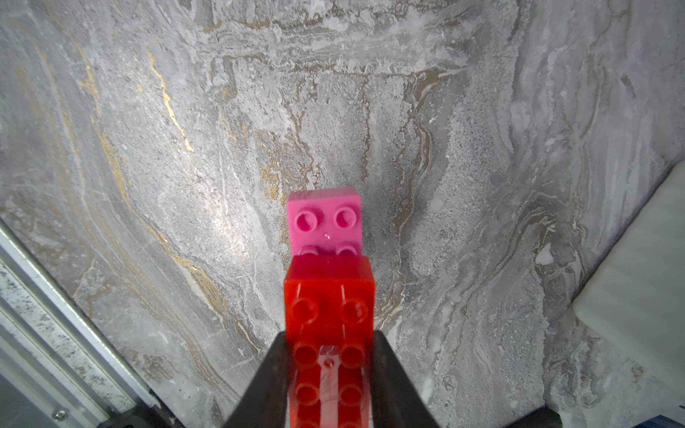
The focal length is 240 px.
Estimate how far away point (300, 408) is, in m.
0.085
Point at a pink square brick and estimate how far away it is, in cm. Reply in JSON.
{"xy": [324, 213], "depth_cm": 9.4}
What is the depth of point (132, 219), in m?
0.187
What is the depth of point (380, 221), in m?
0.211
